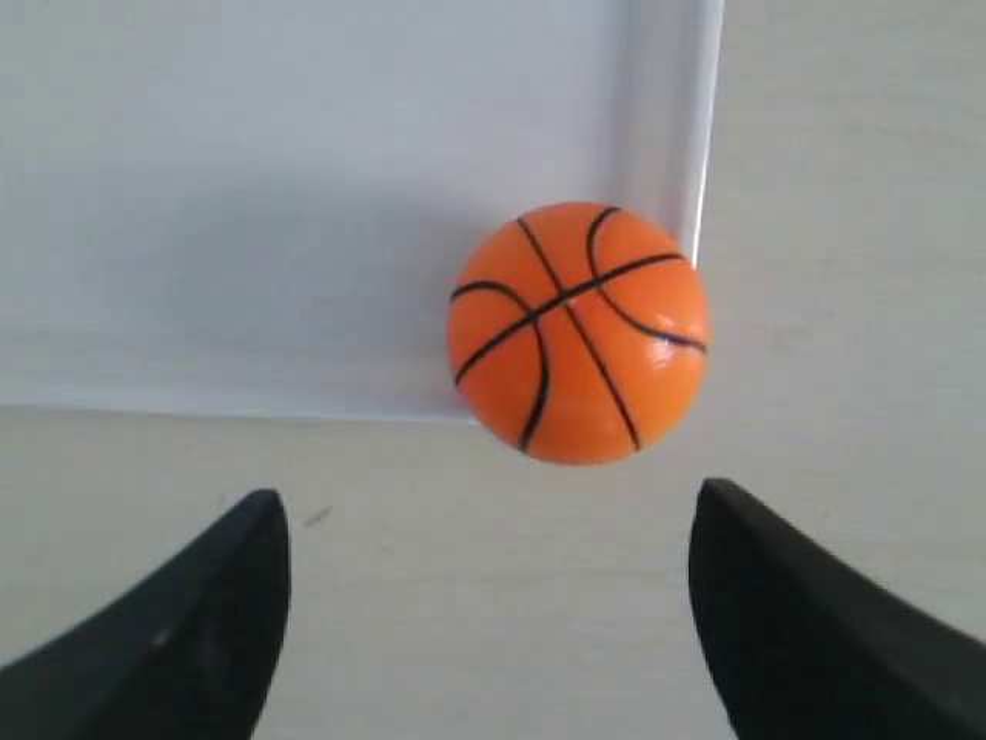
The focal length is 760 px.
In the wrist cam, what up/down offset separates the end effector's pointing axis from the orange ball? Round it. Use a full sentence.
The up/down offset of the orange ball from the tool axis, in the tool frame, is 1 inch up.
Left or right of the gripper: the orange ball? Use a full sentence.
Relative to my fingers, the orange ball is on my right.
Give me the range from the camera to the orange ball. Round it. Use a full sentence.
The distance between the lens and the orange ball is 6 inches.
